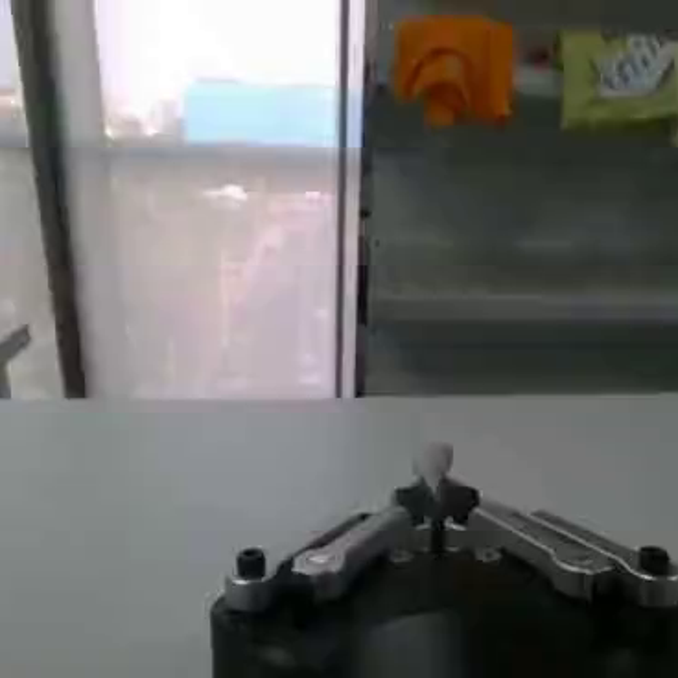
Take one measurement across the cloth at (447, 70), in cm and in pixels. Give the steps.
Real span ≈ 17.9 cm
Opposite edges: (395, 70), (513, 70)
Apparent span = 513 - 395 = 118 px
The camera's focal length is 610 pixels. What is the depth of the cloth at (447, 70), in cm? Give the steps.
Distance from the camera = focal length * real span / apparent span = 610 * 17.9 / 118 = 92.5 cm
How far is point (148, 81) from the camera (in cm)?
140.6
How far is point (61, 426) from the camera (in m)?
0.41
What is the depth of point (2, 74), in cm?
138.4
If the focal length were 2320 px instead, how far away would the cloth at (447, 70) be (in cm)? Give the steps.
Distance from the camera = focal length * real span / apparent span = 2320 * 17.9 / 118 = 351.9 cm
